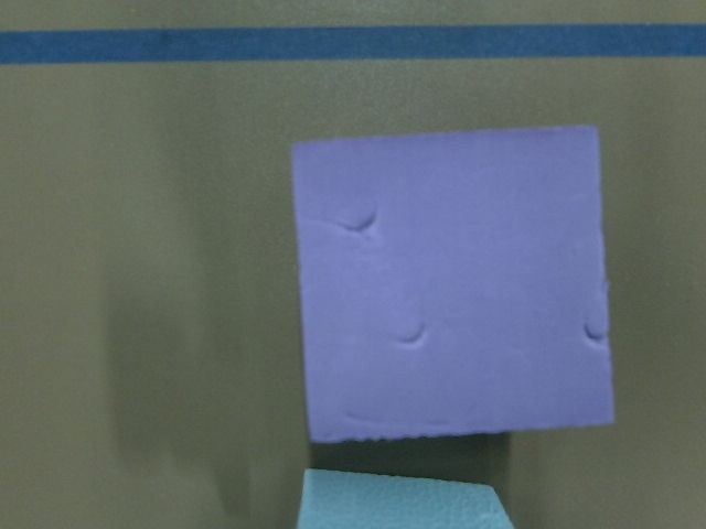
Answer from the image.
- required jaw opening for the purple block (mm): 60
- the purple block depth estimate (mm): 101
